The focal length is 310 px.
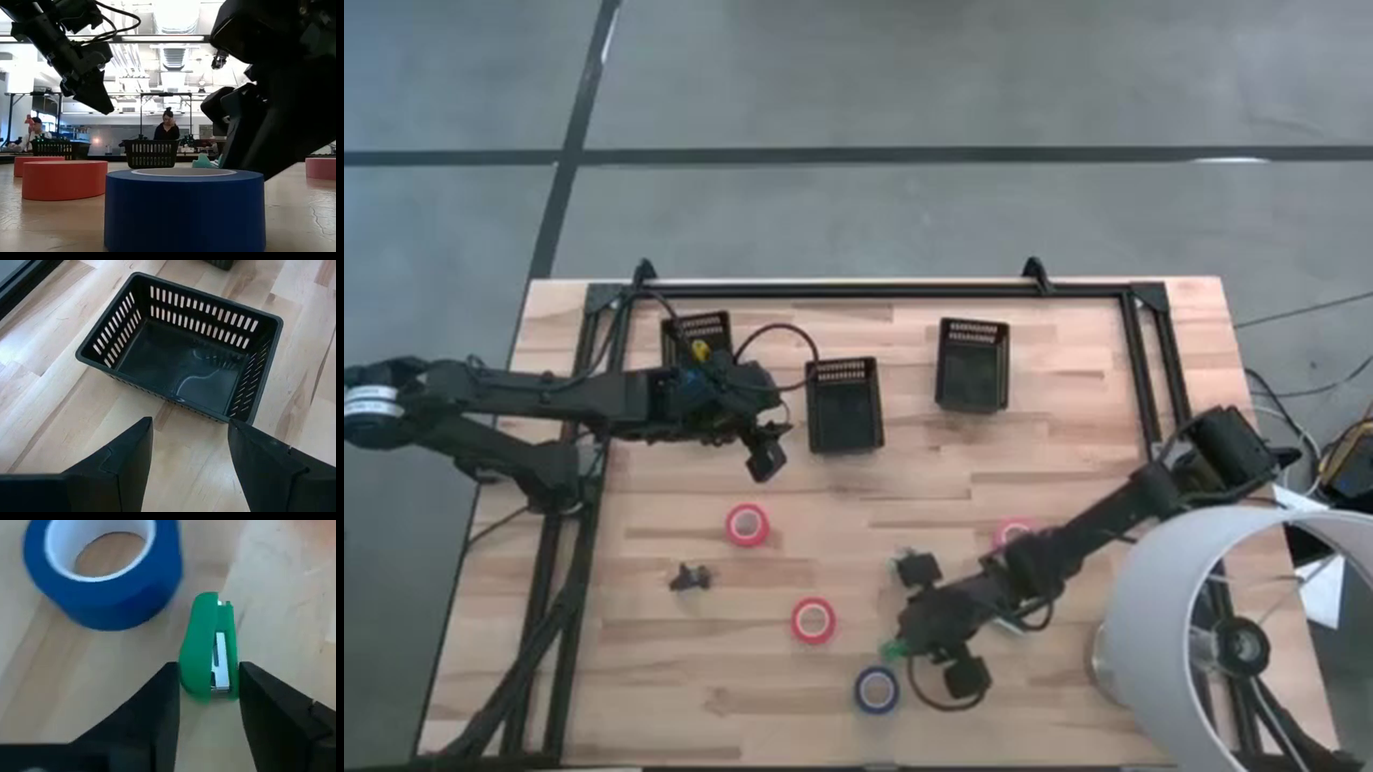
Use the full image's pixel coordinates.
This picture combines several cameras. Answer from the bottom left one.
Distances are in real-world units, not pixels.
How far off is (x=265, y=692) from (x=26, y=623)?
0.335 feet

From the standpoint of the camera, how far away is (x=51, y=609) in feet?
0.442

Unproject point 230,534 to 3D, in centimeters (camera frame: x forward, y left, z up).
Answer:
(13.8, -2.8, 5.0)

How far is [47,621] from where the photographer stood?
13.3 centimetres

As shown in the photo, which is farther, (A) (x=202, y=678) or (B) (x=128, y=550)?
(B) (x=128, y=550)

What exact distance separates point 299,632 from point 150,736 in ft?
0.275

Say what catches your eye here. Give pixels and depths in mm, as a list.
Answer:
- green stapler (208,645): 108 mm

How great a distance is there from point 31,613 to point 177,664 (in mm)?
69

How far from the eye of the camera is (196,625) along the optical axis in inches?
4.41

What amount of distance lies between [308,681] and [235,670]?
3.0 centimetres

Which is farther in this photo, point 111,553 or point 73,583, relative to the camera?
point 111,553

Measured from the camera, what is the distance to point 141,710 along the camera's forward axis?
73mm

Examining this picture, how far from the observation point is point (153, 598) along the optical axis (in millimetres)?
118

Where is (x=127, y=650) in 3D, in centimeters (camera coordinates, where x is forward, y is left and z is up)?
(12.6, 1.6, -0.2)

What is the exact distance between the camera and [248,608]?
0.126 metres

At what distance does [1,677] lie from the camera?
0.419ft

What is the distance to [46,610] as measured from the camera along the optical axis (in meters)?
0.135
